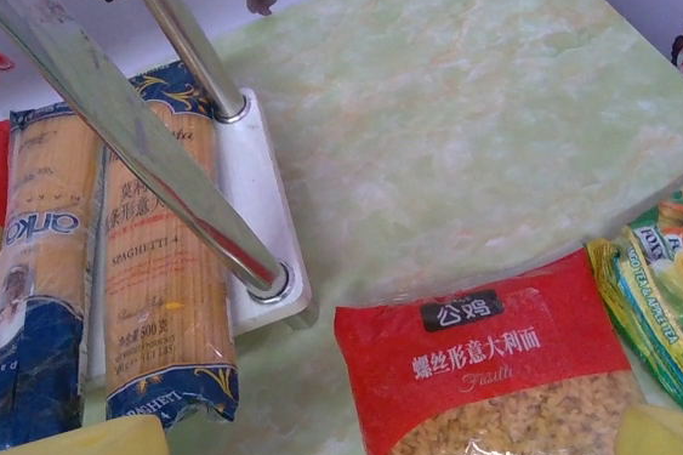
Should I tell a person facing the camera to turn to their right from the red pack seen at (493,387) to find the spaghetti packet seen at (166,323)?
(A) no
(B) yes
B
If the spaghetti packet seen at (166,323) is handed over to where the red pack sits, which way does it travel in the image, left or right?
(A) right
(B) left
A
